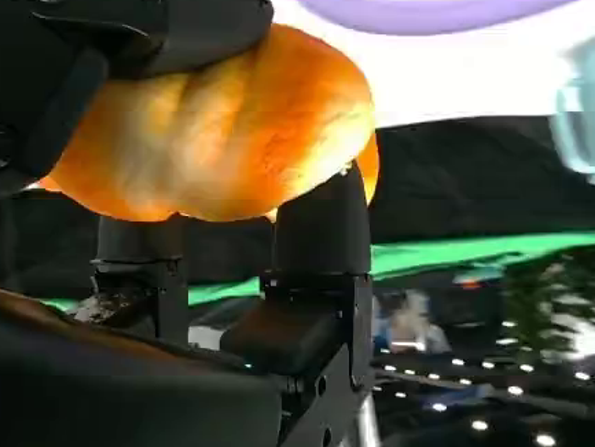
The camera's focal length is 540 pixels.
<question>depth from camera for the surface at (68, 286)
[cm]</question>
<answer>68.9 cm</answer>
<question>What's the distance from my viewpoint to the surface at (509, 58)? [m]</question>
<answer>0.393 m</answer>
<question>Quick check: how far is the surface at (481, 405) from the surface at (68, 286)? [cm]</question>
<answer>526.0 cm</answer>
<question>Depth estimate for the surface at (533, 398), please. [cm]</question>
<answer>491.2 cm</answer>
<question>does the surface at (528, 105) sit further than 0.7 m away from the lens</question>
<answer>no</answer>
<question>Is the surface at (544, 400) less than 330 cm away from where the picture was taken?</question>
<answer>no</answer>
